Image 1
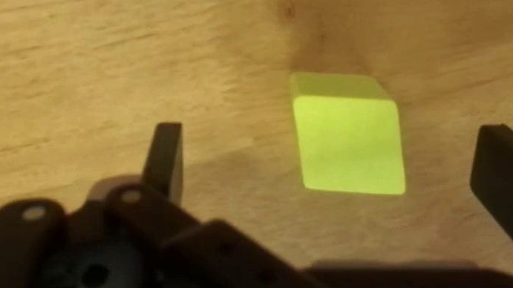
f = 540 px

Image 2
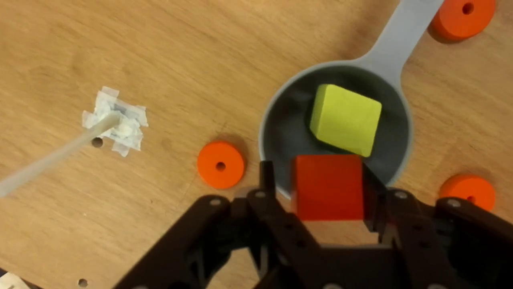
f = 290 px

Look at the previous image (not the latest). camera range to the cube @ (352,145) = 152 mm.
